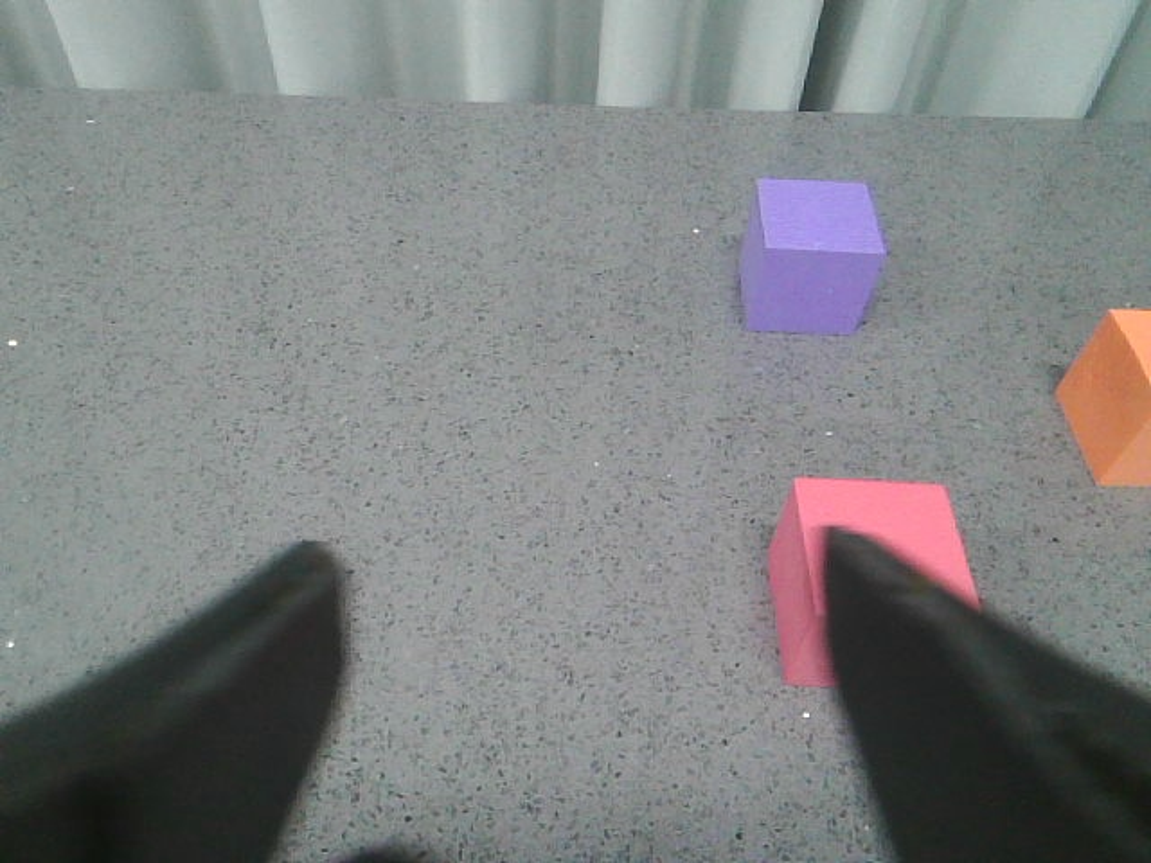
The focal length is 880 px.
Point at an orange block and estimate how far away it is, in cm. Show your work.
Location: (1105, 387)
Edge pixels: (1103, 319), (1103, 484)
Span in pixels = 484 - 319 = 165 px
Physical span: about 7.9 cm
Depth = focal length * physical span / span in pixels = 880 * 7.9 / 165 = 42.1 cm
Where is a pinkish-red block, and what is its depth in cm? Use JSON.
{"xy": [909, 516], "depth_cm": 34.1}
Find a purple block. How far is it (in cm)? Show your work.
Location: (813, 252)
Edge pixels: (810, 331), (817, 182)
Span in pixels = sqrt((817 - 810)^2 + (331 - 182)^2) = 149 px
Physical span: about 8.1 cm
Depth = focal length * physical span / span in pixels = 880 * 8.1 / 149 = 47.8 cm
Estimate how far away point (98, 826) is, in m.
0.065
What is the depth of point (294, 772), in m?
0.092
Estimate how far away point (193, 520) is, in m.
0.403
